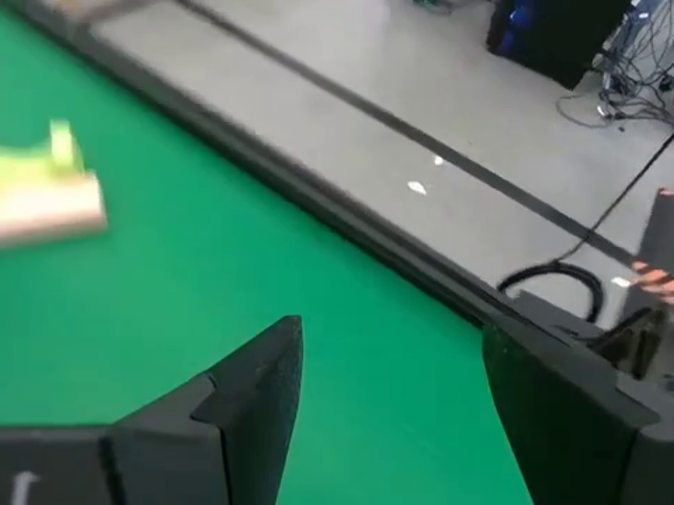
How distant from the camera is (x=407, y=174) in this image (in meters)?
1.560

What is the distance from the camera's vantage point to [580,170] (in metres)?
1.715

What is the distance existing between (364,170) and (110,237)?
1.316 m

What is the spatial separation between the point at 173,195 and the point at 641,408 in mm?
289

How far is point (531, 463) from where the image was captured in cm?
8.1

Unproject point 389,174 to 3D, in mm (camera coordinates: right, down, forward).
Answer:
(181, -266, 1547)

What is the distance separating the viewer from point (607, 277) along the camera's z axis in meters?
1.430

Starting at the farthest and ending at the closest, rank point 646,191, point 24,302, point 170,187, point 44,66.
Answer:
point 646,191 → point 44,66 → point 170,187 → point 24,302

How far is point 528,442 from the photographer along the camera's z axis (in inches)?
3.23

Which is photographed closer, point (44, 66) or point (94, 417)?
point (94, 417)

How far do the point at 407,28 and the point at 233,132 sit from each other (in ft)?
6.890

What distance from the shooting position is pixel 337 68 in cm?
186.1

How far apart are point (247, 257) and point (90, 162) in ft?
0.427

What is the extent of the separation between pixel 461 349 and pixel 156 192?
217 millimetres

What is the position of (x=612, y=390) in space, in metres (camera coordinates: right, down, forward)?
(0.040, 0.020, 0.065)

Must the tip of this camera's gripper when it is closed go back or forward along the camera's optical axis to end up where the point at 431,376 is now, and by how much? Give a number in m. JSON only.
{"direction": "forward", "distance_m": 0.143}

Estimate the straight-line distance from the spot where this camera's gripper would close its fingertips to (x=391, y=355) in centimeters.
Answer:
15.3

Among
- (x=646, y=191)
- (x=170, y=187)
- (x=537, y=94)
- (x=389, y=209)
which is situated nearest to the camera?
(x=170, y=187)

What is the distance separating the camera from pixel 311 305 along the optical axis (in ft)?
0.877

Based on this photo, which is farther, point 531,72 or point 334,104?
point 531,72

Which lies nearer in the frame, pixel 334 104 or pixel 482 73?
pixel 334 104

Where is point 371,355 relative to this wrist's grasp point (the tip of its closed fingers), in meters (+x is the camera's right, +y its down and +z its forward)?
(0.006, 0.039, 0.145)

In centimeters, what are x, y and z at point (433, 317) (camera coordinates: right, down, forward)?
(5.9, 4.0, 27.4)

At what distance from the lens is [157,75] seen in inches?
13.43

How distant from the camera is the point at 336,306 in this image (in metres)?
0.269

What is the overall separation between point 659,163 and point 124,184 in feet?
7.028

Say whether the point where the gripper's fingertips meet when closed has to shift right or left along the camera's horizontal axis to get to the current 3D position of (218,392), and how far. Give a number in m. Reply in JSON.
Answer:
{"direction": "left", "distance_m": 0.031}
